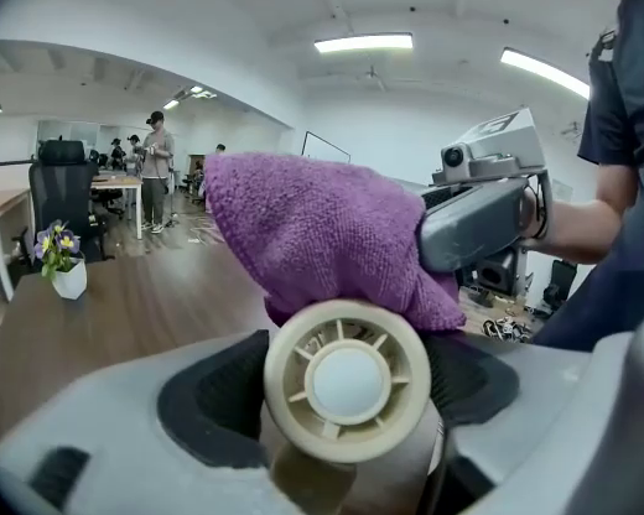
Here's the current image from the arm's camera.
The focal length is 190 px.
How far away does the spot at pixel (494,155) sit from the point where this was shot?
Answer:
approx. 3.9 in
Check whether the small beige fan seen at (347,383) lies at a greater depth than the spot at pixel (223,251). Return a boolean.
Answer:
false
The spot at pixel (450,212) is less than 4 in from camera, true? Return a boolean.
Answer:
true
For the log: distance between the small beige fan seen at (347,383) and the spot at pixel (391,128)?
Answer:
approx. 140.9 in
does the spot at pixel (316,388) exceed 1 in in distance from the camera
Return a boolean.
Answer:
true
camera-to-spot at pixel (352,88) minus camera-to-spot at pixel (447,119)?
Answer:
approx. 21.1 in
